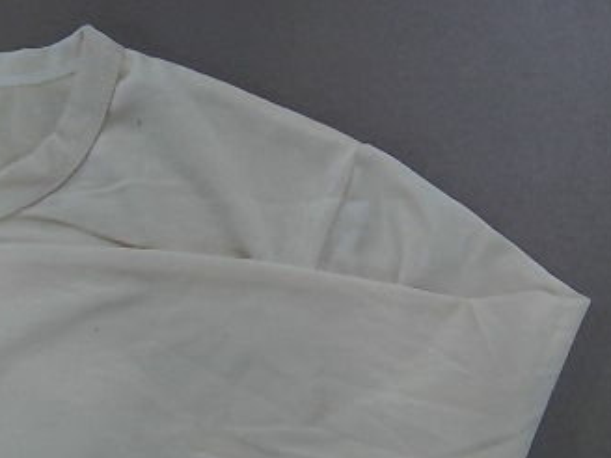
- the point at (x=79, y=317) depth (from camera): 35.6 cm
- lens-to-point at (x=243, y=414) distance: 33.6 cm
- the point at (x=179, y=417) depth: 33.9 cm
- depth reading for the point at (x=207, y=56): 38.5 cm
